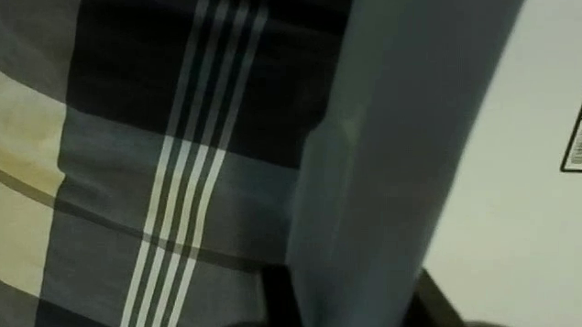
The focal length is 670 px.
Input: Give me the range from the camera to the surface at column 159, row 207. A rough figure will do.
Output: 41cm.
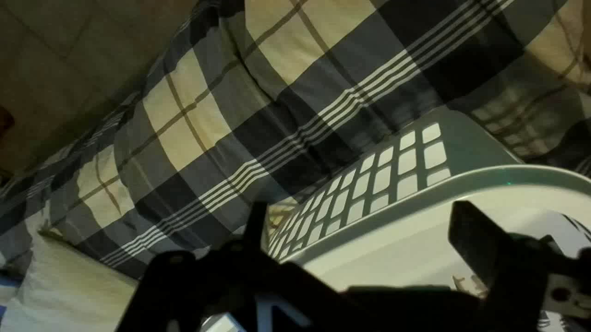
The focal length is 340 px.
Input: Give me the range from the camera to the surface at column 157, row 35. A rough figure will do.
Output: 123cm.
